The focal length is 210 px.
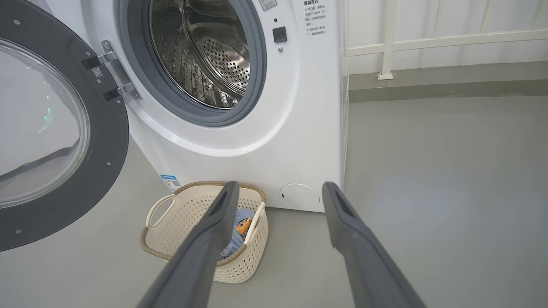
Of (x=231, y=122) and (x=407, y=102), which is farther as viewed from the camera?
(x=407, y=102)

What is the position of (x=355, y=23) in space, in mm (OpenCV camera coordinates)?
(389, -617, 974)

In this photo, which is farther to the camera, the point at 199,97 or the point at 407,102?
the point at 407,102

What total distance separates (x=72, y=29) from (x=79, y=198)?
368mm

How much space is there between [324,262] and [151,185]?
76.1 cm

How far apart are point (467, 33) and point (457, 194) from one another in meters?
0.806

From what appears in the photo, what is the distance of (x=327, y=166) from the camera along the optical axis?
0.458m

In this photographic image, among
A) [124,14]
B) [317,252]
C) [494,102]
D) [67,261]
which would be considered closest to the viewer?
[124,14]

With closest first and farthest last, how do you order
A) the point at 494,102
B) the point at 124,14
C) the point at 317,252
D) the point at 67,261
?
the point at 124,14 → the point at 317,252 → the point at 67,261 → the point at 494,102

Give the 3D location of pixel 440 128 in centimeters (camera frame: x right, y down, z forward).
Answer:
(63.5, -9.6, 77.6)

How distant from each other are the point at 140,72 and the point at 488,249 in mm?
847

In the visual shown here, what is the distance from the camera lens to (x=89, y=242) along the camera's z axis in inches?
27.24

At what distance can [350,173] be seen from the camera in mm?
679

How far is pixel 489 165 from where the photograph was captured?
23.20 inches

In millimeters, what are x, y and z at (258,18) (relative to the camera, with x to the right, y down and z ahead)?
(-23, -220, 336)

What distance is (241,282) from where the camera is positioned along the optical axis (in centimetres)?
48.0

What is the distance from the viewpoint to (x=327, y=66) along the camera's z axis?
336 mm

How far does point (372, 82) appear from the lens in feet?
3.370

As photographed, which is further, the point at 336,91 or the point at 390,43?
the point at 390,43

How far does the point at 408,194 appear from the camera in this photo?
1.884 ft

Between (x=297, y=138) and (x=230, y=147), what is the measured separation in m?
0.185

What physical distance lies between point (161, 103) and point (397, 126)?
2.759ft

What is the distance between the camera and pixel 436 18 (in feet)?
2.868
